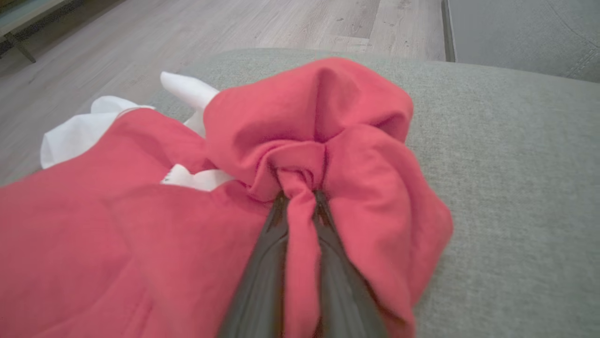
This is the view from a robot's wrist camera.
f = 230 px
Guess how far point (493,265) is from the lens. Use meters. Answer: It's about 0.096 m away.
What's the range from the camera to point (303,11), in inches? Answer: Its depth is about 41.5 in.
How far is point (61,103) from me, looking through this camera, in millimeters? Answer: Around 793 mm.
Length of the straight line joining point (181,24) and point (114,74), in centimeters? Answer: Roughly 41.1 cm in a straight line.
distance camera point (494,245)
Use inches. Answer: About 4.0 in.
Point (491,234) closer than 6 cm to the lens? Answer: Nope
